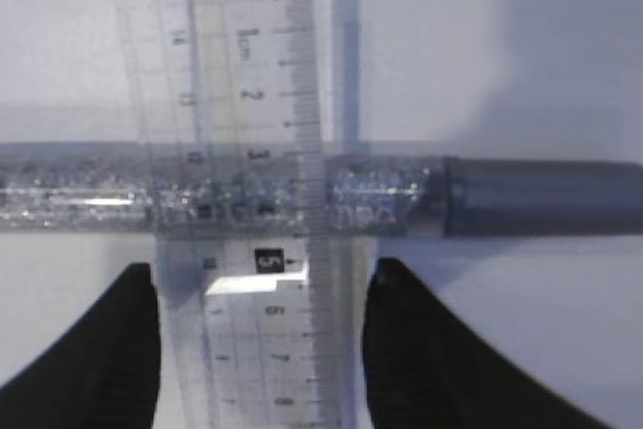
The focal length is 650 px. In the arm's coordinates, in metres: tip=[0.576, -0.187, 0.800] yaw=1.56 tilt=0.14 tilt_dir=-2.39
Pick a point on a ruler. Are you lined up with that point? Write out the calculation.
Ruler: at (256, 99)
Spot straight below the gripper: (260, 276)
Gap right in the picture ≈ 0.000 m
Gap up in the picture ≈ 0.033 m
Picture right, in the arm's axes = (cos(yaw), sin(yaw)) = (cos(1.56), sin(1.56)) = (0.011, 1.000)
Picture up, in the arm's axes = (-sin(yaw), cos(yaw)) = (-1.000, 0.011)
Move = gap right × picture right + gap up × picture up = 0.000 × (0.011, 1.000) + 0.033 × (-1.000, 0.011) = (-0.033, 0.000) m
Goal = tip + move = (0.576, -0.187) + (-0.033, 0.000) = (0.543, -0.187) m
Distance to move = √((-0.033)² + 0.000²) = 0.033 m
Lined up (within 0.02 m)? 0.033 ≥ 0.02, so no
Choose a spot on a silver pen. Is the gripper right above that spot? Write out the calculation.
Silver pen: at (276, 194)
Spot straight below the gripper: (260, 276)
Gap right in the picture ≈ 0.004 m
Gap up in the picture ≈ 0.017 m
Picture right, in the arm's axes = (cos(yaw), sin(yaw)) = (cos(1.56), sin(1.56)) = (0.011, 1.000)
Picture up, in the arm's axes = (-sin(yaw), cos(yaw)) = (-1.000, 0.011)
Move = gap right × picture right + gap up × picture up = 0.004 × (0.011, 1.000) + 0.017 × (-1.000, 0.011) = (-0.017, 0.004) m
Goal = tip + move = (0.576, -0.187) + (-0.017, 0.004) = (0.559, -0.183) m
Distance to move = √((-0.017)² + 0.004²) = 0.017 m
Lined up (within 0.02 m)? 0.017 < 0.02, so yes
